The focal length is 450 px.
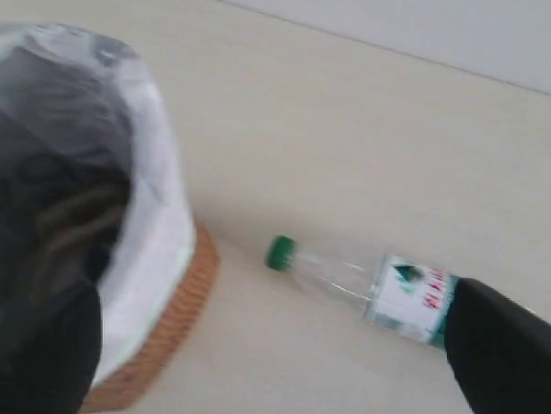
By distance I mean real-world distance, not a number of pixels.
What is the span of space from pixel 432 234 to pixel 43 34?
36.4 cm

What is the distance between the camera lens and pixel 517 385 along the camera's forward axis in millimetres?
81

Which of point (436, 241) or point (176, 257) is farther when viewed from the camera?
point (436, 241)

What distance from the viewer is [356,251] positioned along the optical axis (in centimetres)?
44.7

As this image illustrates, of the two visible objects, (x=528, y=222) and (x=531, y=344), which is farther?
(x=528, y=222)

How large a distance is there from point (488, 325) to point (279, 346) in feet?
1.15

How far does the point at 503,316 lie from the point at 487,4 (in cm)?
42.3

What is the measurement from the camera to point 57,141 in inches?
14.55

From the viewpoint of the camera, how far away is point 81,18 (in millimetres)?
601

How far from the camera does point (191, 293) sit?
1.223 ft

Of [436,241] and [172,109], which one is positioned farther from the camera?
[172,109]

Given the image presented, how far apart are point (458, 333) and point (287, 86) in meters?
0.46

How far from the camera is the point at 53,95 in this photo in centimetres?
31.8

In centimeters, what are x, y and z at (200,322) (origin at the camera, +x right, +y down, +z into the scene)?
(-7.2, 11.0, 43.8)

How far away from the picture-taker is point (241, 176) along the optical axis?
1.605 feet

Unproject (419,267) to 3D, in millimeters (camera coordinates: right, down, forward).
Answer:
(120, 50, 381)

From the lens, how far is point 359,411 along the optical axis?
40.1cm

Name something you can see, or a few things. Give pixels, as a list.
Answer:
- bottle (370, 283)
